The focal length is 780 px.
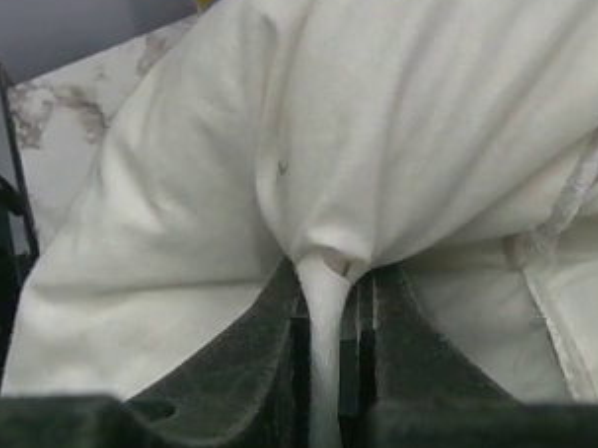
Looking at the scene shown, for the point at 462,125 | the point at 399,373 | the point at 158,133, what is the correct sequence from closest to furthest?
the point at 399,373
the point at 462,125
the point at 158,133

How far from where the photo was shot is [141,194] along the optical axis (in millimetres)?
141

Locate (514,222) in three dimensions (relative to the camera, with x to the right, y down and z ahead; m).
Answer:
(0.034, 0.000, 0.119)

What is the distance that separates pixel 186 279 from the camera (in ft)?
0.46

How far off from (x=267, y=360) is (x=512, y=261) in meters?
0.06

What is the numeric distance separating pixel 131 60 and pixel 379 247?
0.63m

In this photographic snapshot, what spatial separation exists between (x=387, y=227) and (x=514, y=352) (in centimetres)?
3.5

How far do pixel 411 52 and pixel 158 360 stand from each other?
69mm

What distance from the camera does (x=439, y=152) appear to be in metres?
0.11

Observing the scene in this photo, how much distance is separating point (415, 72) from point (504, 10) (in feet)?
0.05

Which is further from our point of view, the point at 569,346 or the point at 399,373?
the point at 569,346

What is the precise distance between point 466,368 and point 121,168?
8.2 cm

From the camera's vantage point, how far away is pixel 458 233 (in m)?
0.12

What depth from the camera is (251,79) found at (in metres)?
0.13

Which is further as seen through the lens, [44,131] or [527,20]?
[44,131]

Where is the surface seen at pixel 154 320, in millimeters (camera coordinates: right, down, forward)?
(-25, 17, 141)

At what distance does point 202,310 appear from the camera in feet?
0.46

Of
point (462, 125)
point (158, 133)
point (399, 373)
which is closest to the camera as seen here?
point (399, 373)

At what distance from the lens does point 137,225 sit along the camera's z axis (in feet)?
0.46

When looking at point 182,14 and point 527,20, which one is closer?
point 527,20

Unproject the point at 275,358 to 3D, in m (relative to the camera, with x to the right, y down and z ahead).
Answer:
(-0.003, 0.015, 0.092)

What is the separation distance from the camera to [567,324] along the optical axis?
0.417 ft

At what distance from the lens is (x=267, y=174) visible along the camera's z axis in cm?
12.4
